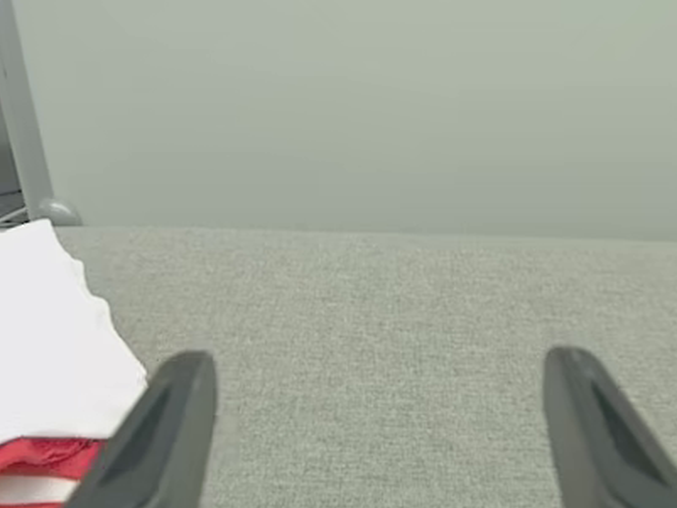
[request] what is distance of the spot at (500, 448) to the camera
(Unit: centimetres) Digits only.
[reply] 28.4
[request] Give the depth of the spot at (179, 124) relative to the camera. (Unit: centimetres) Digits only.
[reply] 65.7
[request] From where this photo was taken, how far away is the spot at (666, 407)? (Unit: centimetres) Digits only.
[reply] 30.2
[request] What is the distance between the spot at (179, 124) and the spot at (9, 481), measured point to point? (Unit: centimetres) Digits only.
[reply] 44.9
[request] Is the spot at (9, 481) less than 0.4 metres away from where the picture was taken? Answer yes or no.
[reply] yes
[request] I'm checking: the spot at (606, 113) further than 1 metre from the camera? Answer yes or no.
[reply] no
